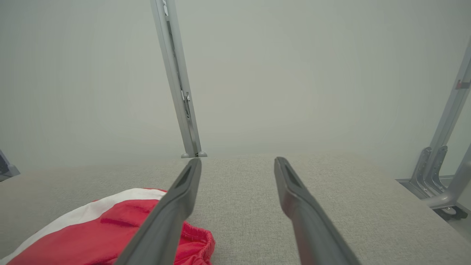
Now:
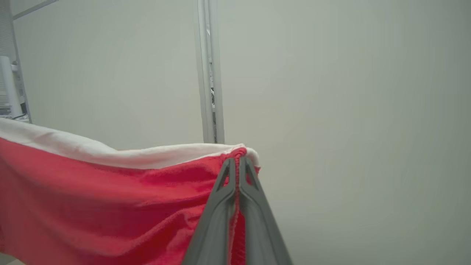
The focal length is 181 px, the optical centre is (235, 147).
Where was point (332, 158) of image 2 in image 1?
[269, 57]
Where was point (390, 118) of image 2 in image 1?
[312, 17]
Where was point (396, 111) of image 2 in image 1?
[316, 10]
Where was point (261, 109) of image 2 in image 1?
[205, 12]
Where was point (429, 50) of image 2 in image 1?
out of view
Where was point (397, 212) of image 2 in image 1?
[316, 98]
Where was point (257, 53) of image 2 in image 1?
out of view
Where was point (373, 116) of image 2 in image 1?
[299, 15]
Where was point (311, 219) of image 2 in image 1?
[255, 115]
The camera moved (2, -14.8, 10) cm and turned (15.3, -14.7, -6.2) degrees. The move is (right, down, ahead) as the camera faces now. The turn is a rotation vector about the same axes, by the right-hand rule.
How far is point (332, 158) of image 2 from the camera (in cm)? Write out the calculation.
Match in image 1: (269, 57)
Lens distortion: small
With the camera's turn undone = (269, 57) rotated by (-15.3, 14.7, 6.2) degrees = (322, 113)
Parallax in y = 113 - 158 = -45 px
Pixels from centre = 113 - 147 = -34 px
Depth = (focal length * move down - pixels from centre * move ahead) / parallax = (181 * (-14.8) - (-34) * 10) / (-45) = (-2678.8 - (-340)) / (-45) = -2338.8 / (-45) = 52.0 cm
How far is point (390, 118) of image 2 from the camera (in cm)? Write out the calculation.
Match in image 1: (312, 17)
Lens distortion: too large to triangulate
Depth: about 45.6 cm
